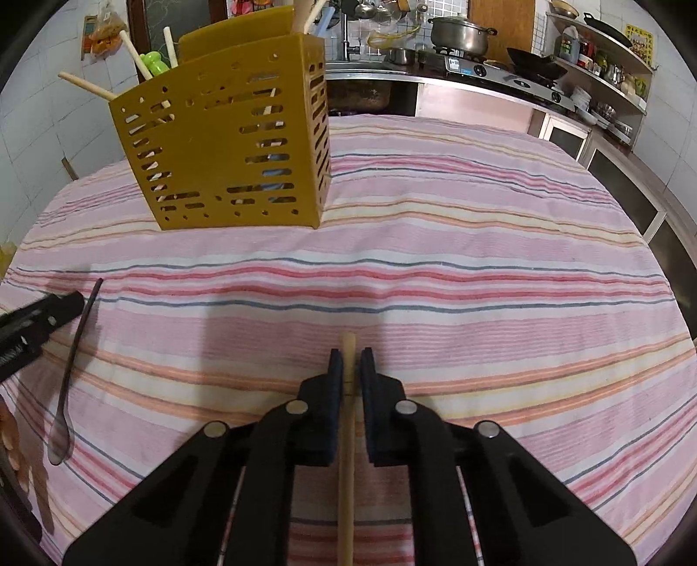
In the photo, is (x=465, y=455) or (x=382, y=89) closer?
(x=465, y=455)

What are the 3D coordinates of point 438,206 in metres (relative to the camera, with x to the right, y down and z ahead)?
(0.068, -0.062, 0.193)

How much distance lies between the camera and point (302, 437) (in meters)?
0.07

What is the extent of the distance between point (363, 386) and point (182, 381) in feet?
0.32

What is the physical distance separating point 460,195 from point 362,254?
0.11 metres

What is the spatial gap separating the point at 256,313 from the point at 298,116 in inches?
4.43

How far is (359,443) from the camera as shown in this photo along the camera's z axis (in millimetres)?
101

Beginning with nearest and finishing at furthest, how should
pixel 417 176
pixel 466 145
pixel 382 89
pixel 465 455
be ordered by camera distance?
1. pixel 465 455
2. pixel 417 176
3. pixel 466 145
4. pixel 382 89

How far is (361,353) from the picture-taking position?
0.387 feet

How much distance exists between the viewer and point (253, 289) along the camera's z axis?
15.0cm

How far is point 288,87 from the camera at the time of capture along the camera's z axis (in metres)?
0.11

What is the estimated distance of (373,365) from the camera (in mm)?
105

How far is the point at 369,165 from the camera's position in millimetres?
231

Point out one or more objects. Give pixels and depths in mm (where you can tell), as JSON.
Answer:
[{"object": "wooden chopstick", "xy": [347, 443], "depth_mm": 99}, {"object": "table", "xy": [479, 243], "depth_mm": 169}, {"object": "yellow slotted utensil holder", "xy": [227, 144], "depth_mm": 138}, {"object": "metal spoon", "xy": [72, 365]}, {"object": "pot", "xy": [458, 32]}, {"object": "stove", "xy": [505, 73]}]

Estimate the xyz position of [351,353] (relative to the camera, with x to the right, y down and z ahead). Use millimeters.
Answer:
(1, 32, 126)

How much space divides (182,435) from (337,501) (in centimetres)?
8.0

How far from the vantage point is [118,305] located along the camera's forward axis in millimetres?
143

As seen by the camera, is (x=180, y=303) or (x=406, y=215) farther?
(x=406, y=215)
